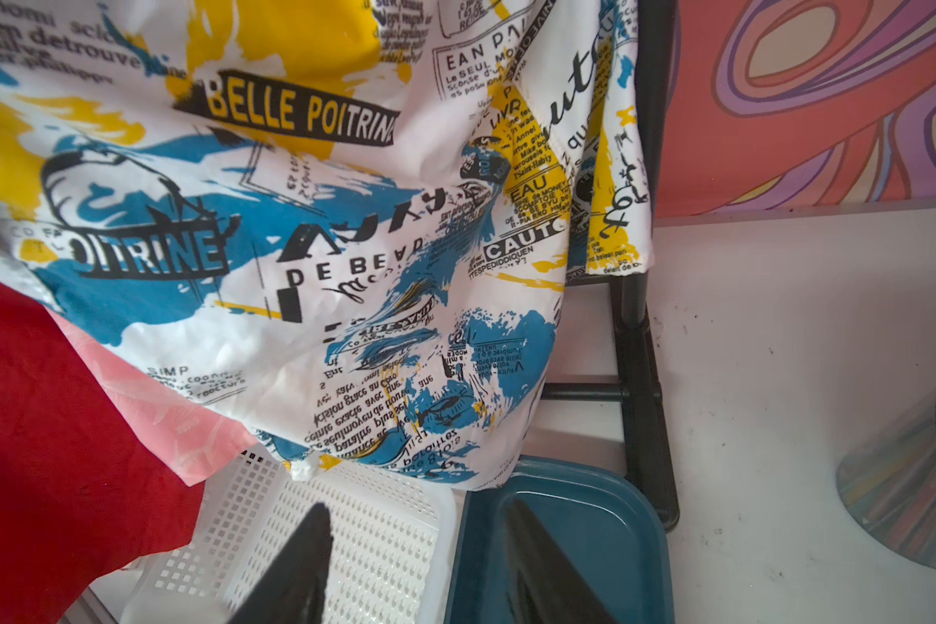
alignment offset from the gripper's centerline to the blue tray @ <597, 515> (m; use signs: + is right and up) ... (0.179, -0.233)
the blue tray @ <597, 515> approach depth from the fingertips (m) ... 0.175
